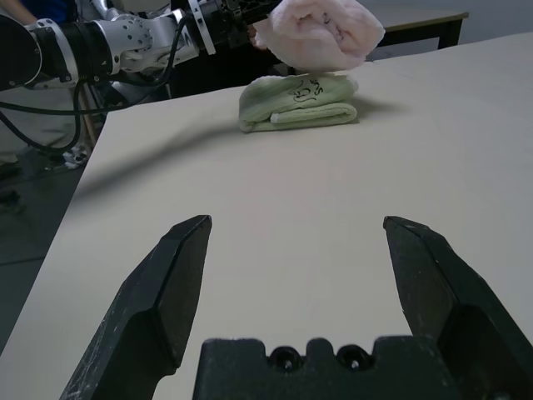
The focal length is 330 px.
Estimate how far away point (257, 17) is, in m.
0.409
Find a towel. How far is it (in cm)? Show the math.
Pixel: (321, 32)
Edges: (256, 35), (383, 35)
Apparent size = 383 − 256 = 127 px
Real size ≈ 17.0 cm
Distance from the camera = focal length × real size ÷ apparent size = 330 × 17.0 ÷ 127 = 44.2 cm
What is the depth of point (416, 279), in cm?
9.6
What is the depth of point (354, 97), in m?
0.572
